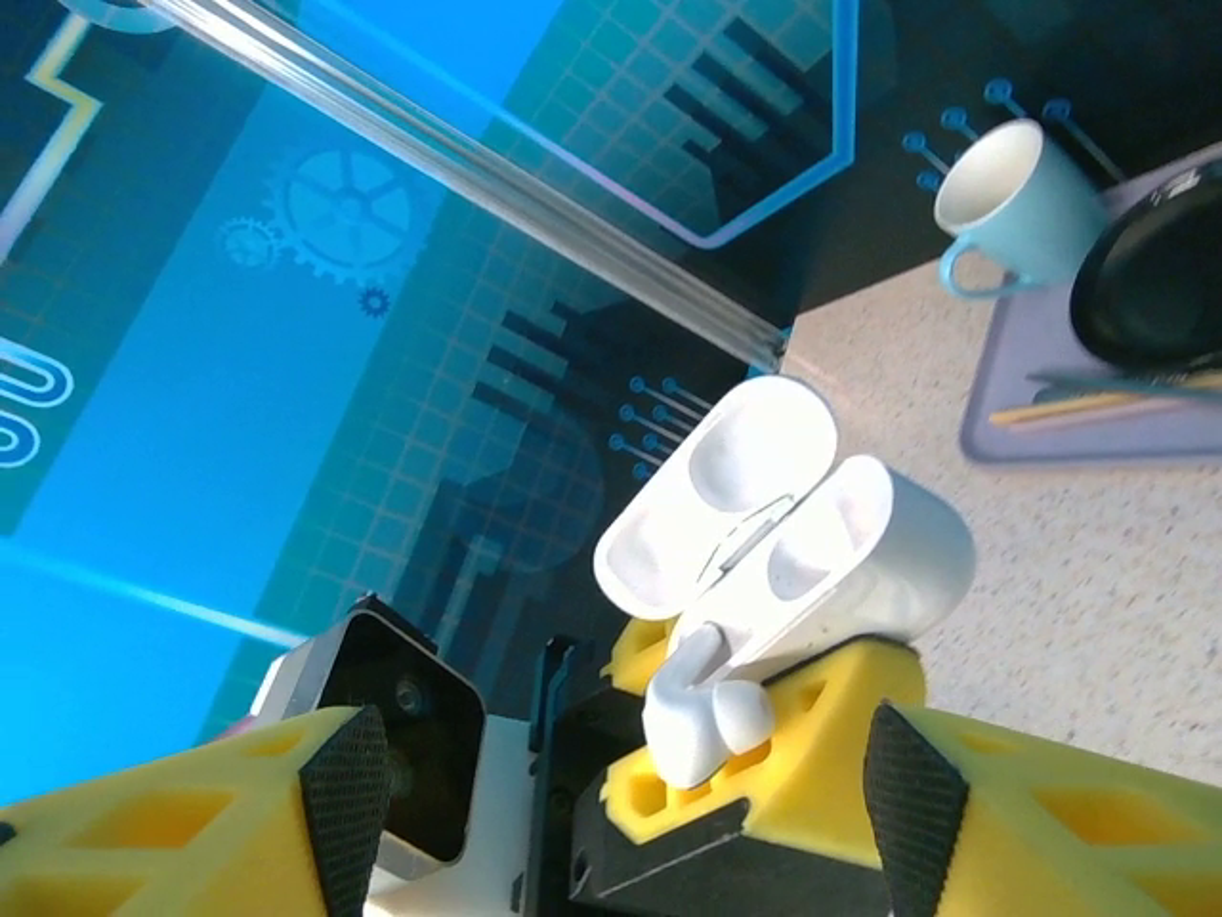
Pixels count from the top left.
To get to the black plate seen at (1148, 287), does the white earbud need to travel up or down in the frame?
1. down
2. up
Answer: 2
What is the camera-frame offset (left/right, up/down, forward/back) of the tray seen at (1028, 339) relative to the black plate seen at (1148, 287)?
1. 3.5 cm to the right, 2.0 cm down, 7.9 cm forward
2. 3.5 cm to the right, 2.0 cm up, 7.9 cm forward
3. 3.5 cm to the left, 2.0 cm down, 7.9 cm forward
4. 3.5 cm to the left, 2.0 cm up, 7.9 cm forward
Answer: 3
which direction does the black plate seen at (1148, 287) need to be dragged to reach the white earbud, right or left?
1. right
2. left
Answer: 2
Toward the tray seen at (1028, 339) in the image: is the mug moved up or down?
1. down
2. up
Answer: 1
Moving the mug toward the white earbud: is that a move to the left or to the right in this view?
1. left
2. right
Answer: 1
depth check: moving the white earbud to the mug, does it go closer to the camera or farther from it?
1. farther
2. closer
Answer: 1
